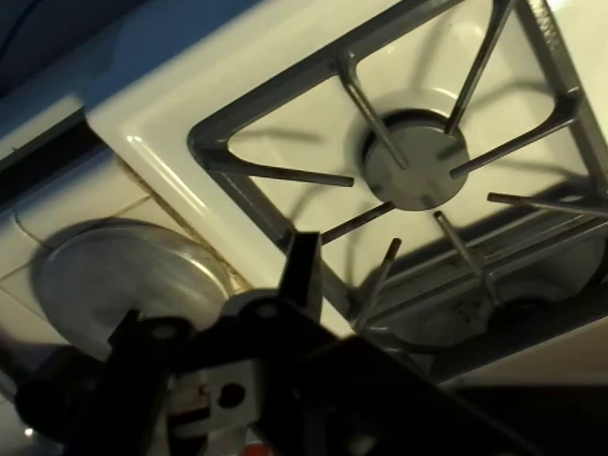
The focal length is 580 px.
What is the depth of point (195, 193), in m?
0.434
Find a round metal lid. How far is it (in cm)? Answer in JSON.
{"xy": [124, 268], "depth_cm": 43.7}
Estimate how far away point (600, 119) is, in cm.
42.5
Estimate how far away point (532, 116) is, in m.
0.441
